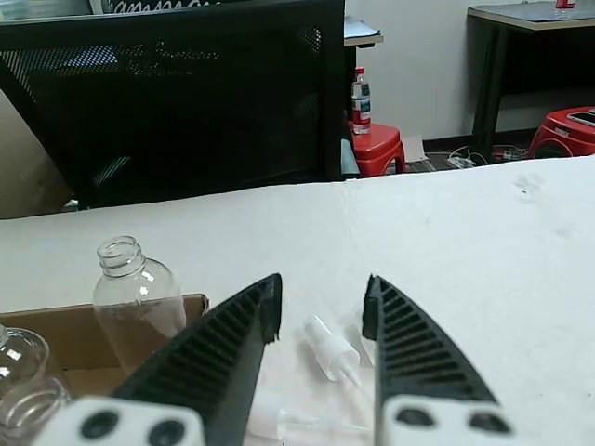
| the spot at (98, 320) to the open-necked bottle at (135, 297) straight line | 2.4 centimetres. |
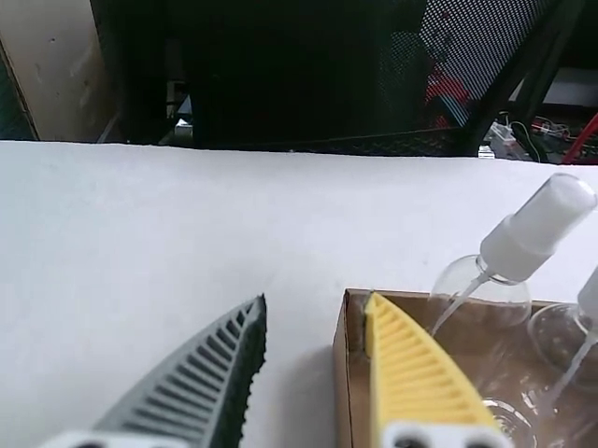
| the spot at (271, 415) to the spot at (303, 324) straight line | 6.1 centimetres. |
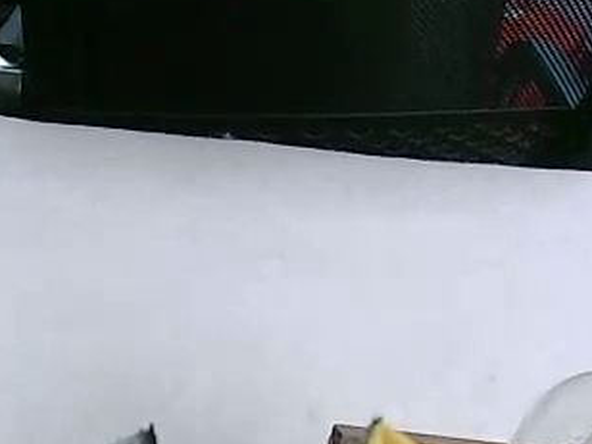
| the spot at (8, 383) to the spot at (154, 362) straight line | 5.2 centimetres. |
